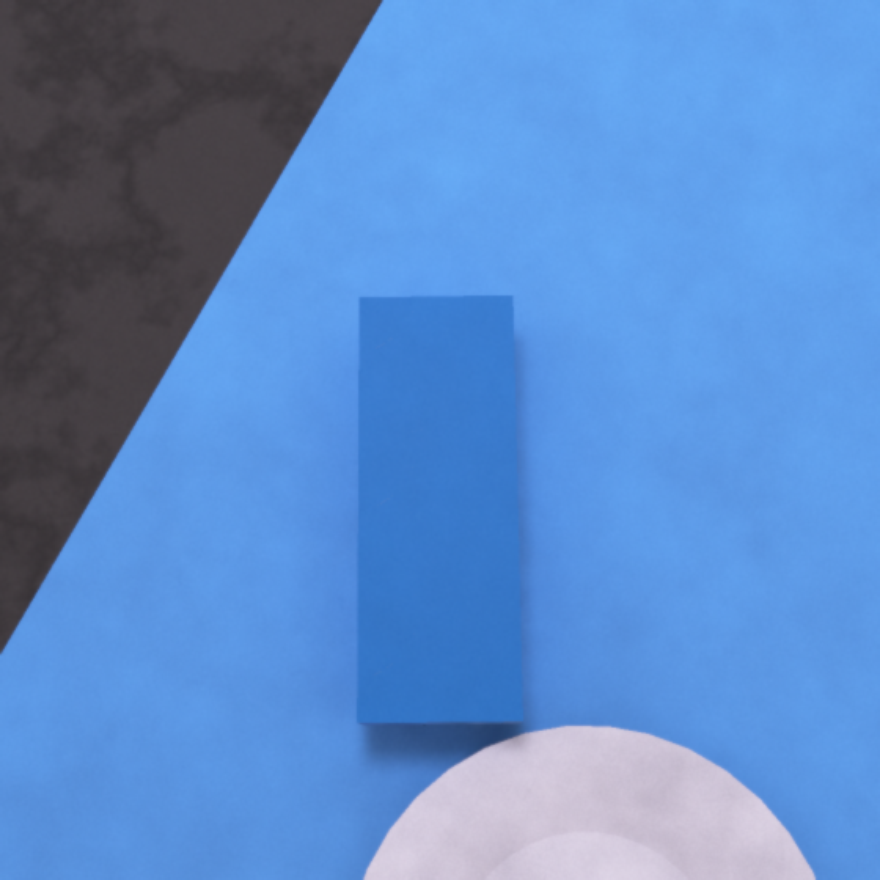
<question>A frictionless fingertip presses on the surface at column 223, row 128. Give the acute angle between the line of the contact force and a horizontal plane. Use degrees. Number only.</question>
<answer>90</answer>
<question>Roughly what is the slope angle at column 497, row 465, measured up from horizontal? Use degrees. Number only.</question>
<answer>0</answer>
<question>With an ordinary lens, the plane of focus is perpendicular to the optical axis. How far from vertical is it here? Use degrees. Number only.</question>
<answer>77</answer>
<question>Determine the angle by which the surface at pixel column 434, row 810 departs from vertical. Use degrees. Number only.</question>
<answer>79</answer>
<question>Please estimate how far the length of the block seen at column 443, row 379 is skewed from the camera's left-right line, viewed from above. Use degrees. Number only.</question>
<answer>89</answer>
